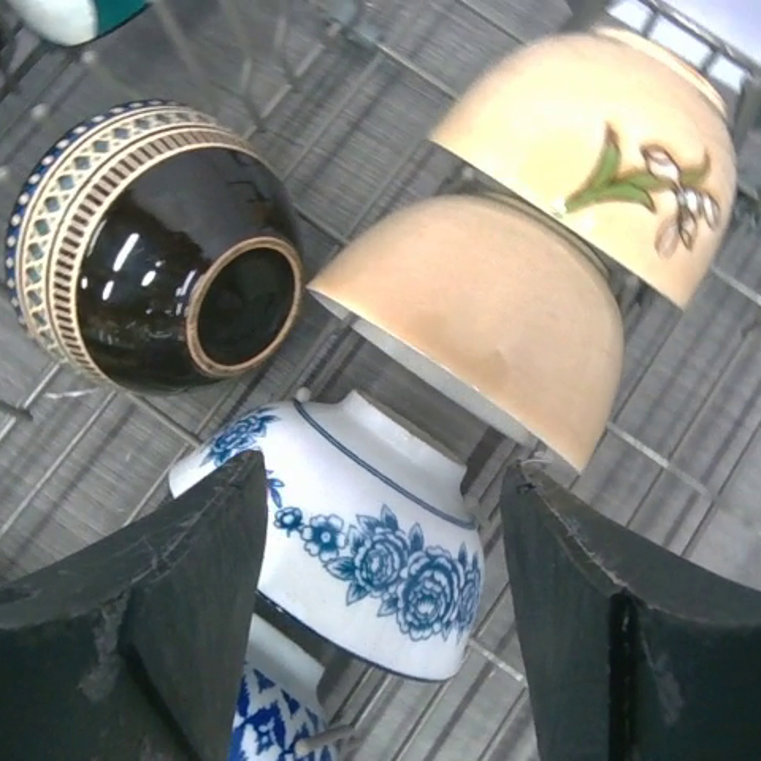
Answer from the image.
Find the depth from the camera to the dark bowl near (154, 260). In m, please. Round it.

The depth is 0.21 m.

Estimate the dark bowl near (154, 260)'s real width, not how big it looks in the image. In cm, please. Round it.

Best guess: 10 cm.

